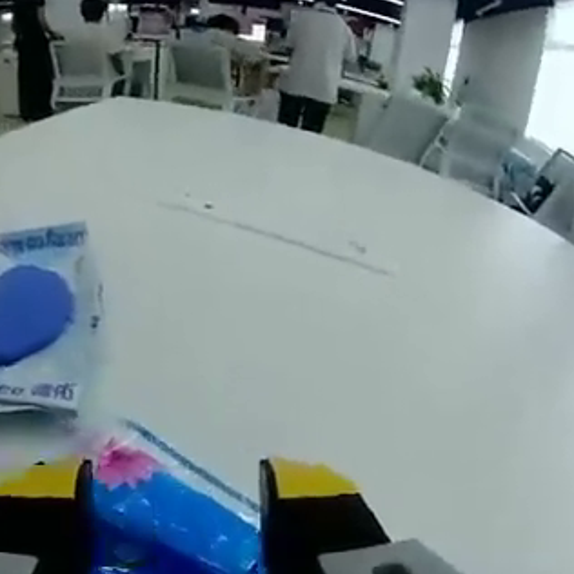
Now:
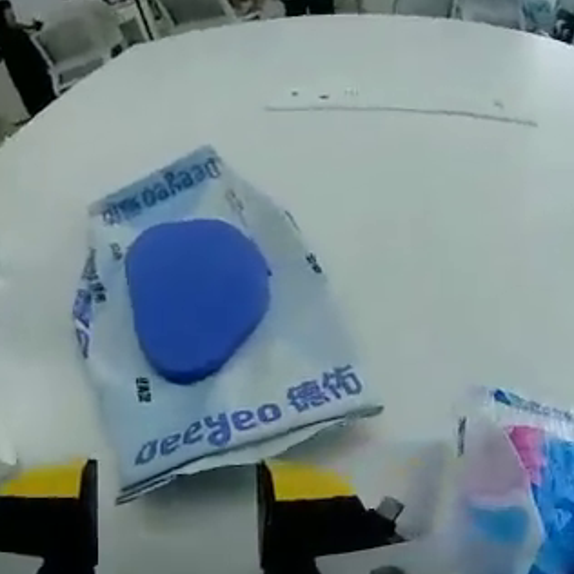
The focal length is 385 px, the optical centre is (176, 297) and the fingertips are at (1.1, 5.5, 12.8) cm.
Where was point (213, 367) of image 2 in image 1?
[9, 360]
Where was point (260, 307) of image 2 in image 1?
[52, 337]
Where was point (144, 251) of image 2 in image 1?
[10, 279]
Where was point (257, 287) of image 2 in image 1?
[56, 325]
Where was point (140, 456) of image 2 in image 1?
out of view
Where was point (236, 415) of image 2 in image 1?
[1, 385]
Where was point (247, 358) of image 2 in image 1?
[28, 362]
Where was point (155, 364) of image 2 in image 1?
out of view
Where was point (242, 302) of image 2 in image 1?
[43, 330]
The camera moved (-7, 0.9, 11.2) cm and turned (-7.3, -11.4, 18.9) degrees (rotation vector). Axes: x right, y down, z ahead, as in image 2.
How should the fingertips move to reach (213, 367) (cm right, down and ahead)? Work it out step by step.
Match in image 1: (9, 360)
Lens distortion: too large to triangulate
Depth by eye: about 16.9 cm
Right of the camera = (x - centre x) * depth / focal length = (213 - 176) * 16.9 / 385 = 1.6 cm
Down from the camera = (y - centre y) * depth / focal length = (367 - 297) * 16.9 / 385 = 3.1 cm
Offset = (right, down, depth) - fingertips = (1.6, 3.1, 16.9) - (1.1, 5.5, 12.8) = (0.5, -2.4, 4.1) cm
Is that point where the fingertips would close? no
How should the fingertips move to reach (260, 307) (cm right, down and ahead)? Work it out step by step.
Match in image 1: (52, 337)
Lens distortion: too large to triangulate
Depth by eye: about 17.8 cm
Right of the camera = (x - centre x) * depth / focal length = (260 - 176) * 17.8 / 385 = 3.9 cm
Down from the camera = (y - centre y) * depth / focal length = (307 - 297) * 17.8 / 385 = 0.5 cm
Offset = (right, down, depth) - fingertips = (3.9, 0.5, 17.8) - (1.1, 5.5, 12.8) = (2.8, -5.0, 5.0) cm
Is that point where the fingertips would close? no
